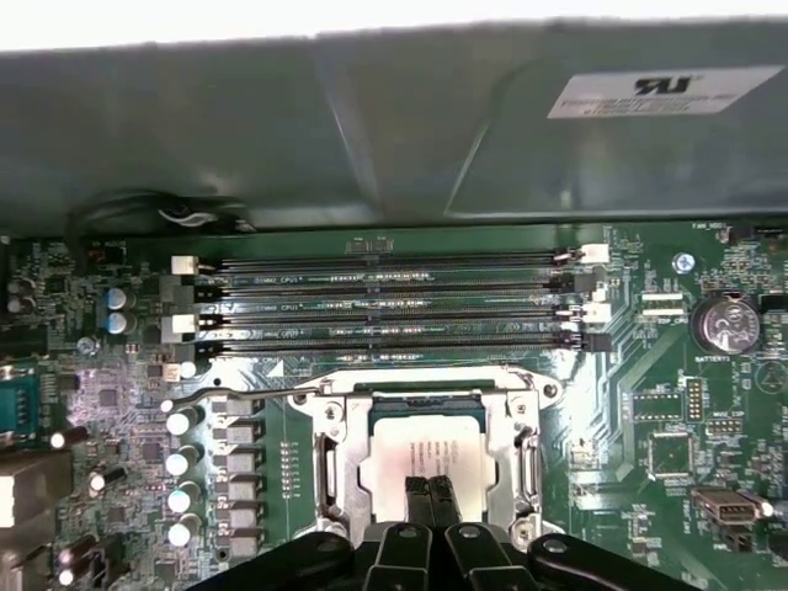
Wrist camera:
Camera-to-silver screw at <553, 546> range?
From the lens, the silver screw at <553, 546> is about 0.106 meters away.
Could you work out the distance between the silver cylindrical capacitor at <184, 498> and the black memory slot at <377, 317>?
Going straight from the silver cylindrical capacitor at <184, 498> to the black memory slot at <377, 317> covers 0.097 meters.
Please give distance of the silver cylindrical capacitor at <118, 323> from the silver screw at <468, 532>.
Taking depth into account, the silver cylindrical capacitor at <118, 323> and the silver screw at <468, 532> are 0.143 meters apart.
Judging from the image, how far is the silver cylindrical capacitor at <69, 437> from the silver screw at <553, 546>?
distance from the silver cylindrical capacitor at <69, 437> to the silver screw at <553, 546> is roughly 0.171 meters
